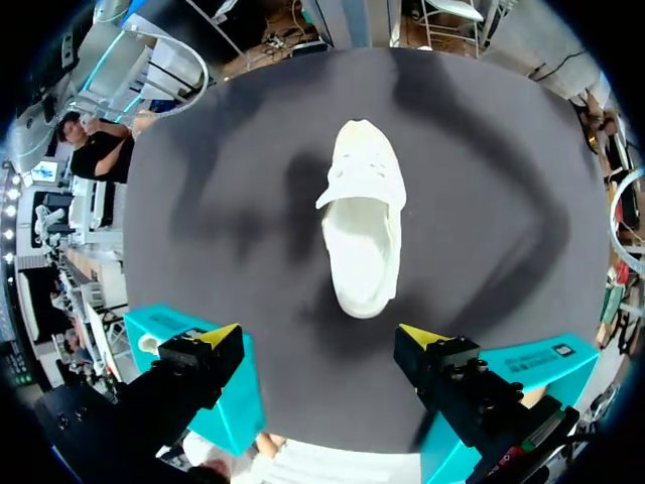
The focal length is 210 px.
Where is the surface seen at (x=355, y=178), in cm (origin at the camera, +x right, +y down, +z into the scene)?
(3.6, -7.0, 21.0)

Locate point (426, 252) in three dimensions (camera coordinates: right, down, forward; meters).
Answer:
(0.169, 0.009, 0.310)

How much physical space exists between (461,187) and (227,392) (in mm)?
548

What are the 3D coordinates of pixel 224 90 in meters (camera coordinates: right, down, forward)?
(-0.258, -0.420, 0.413)

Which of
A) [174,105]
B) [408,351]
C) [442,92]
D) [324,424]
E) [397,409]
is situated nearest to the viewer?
[408,351]

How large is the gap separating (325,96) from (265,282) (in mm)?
383

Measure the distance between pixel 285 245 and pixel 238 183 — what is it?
0.550 ft

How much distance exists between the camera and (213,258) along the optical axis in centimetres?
42.1

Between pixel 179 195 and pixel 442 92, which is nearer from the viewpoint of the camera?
pixel 442 92

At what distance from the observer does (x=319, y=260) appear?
0.357m

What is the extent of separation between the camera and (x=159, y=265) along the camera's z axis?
48.4 cm

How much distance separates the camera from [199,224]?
1.414ft

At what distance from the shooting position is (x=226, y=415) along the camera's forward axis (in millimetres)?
279

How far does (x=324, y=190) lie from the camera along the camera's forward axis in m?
0.352

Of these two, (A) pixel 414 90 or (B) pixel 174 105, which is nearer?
(A) pixel 414 90

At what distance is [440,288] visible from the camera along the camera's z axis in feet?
0.998

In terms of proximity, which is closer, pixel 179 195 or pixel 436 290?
pixel 436 290

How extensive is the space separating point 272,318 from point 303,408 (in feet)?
0.766

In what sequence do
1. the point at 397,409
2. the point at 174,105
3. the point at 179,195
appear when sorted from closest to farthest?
the point at 397,409 < the point at 179,195 < the point at 174,105

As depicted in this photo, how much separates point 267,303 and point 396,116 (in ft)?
1.379

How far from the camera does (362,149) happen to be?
10.17 inches

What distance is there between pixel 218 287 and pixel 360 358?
1.061 feet

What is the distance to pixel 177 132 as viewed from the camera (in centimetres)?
46.0
